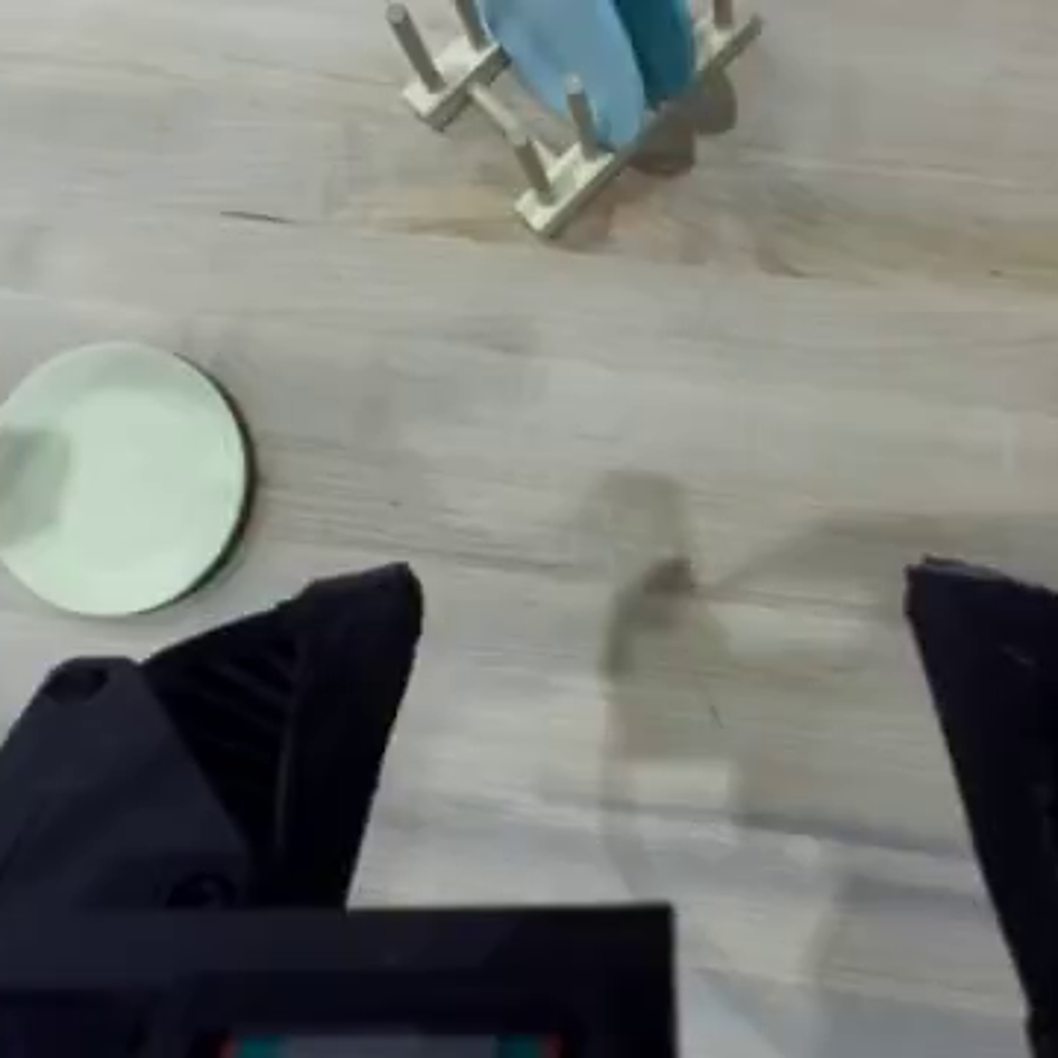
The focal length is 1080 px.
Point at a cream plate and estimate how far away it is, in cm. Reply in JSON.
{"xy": [119, 471], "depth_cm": 45.6}
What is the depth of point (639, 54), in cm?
36.6
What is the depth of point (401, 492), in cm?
44.8
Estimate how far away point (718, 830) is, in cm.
43.0
